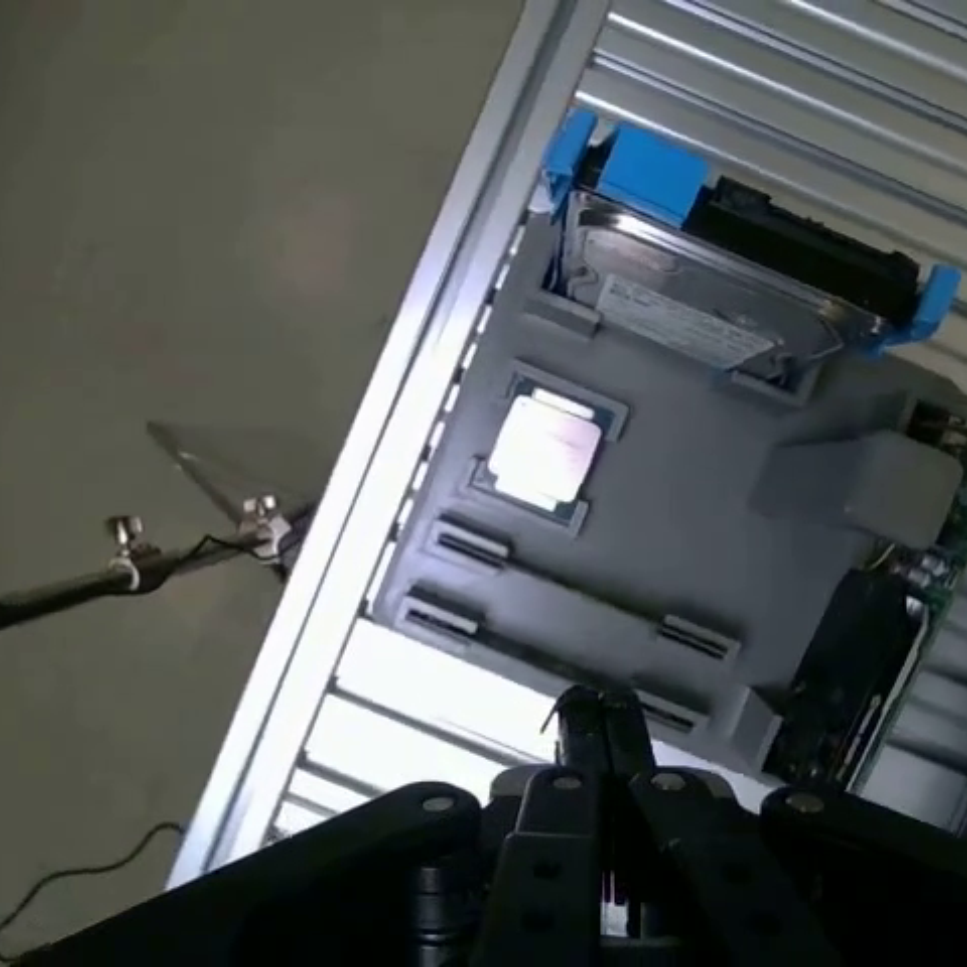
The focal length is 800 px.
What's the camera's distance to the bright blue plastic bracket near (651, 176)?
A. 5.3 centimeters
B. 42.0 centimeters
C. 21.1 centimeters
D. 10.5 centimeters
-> C
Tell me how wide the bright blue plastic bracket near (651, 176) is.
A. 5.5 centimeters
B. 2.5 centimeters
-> B
